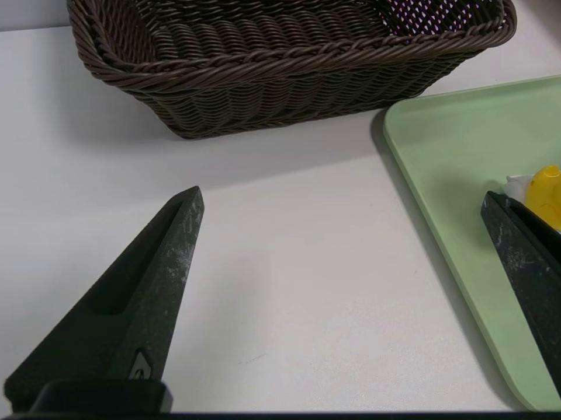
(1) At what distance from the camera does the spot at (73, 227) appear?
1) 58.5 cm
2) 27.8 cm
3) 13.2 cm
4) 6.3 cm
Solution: 2
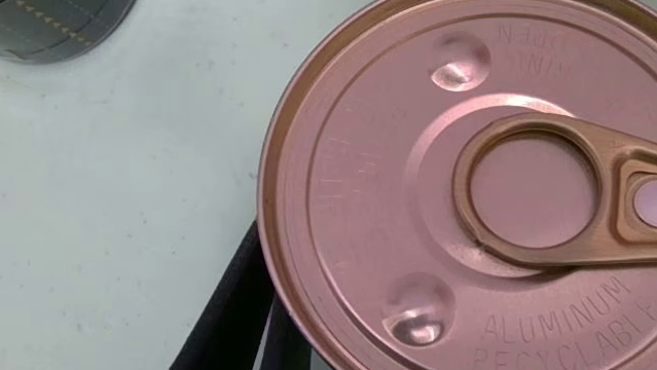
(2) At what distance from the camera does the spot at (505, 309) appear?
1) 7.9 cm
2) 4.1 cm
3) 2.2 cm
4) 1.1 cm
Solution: 1
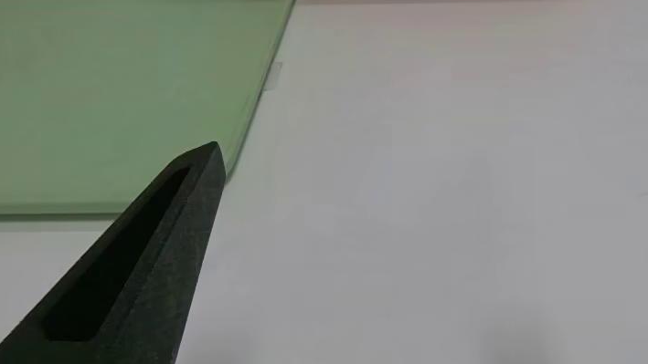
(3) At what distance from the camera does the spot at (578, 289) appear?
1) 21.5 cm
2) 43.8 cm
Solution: 1
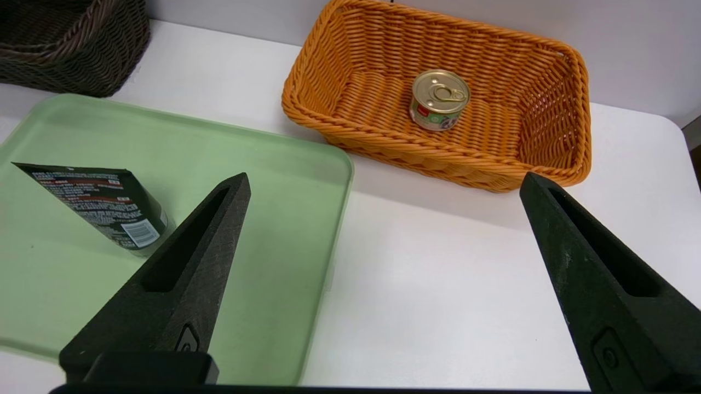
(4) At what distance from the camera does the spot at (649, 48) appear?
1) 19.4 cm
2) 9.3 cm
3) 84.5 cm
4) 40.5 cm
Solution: 4
